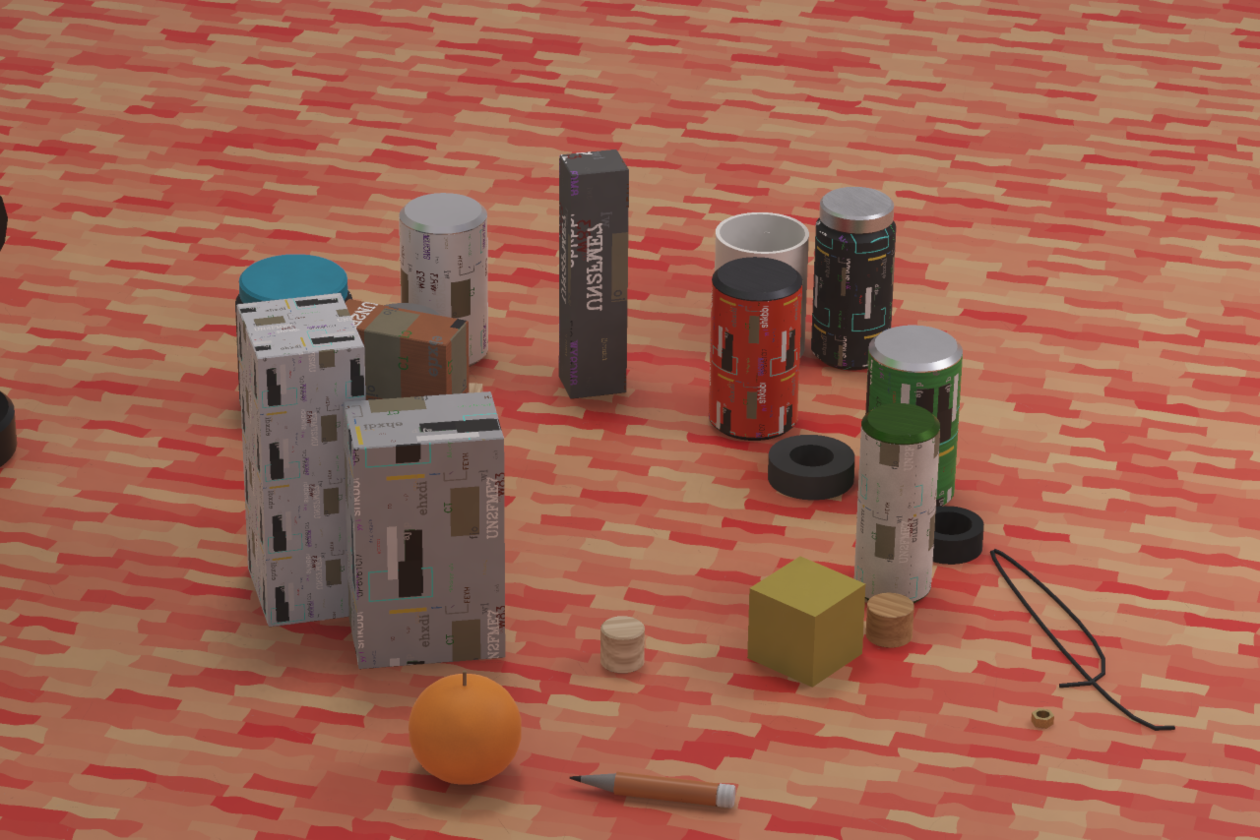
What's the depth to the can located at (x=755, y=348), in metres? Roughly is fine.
About 2.8 m
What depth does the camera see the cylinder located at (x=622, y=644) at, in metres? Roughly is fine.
About 2.5 m
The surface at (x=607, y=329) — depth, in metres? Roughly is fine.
About 2.8 m
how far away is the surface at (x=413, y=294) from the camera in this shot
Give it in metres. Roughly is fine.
About 2.9 m
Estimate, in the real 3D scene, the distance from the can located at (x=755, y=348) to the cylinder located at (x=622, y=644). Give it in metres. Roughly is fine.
About 0.3 m
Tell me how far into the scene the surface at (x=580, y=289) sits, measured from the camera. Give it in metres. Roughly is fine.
About 2.8 m
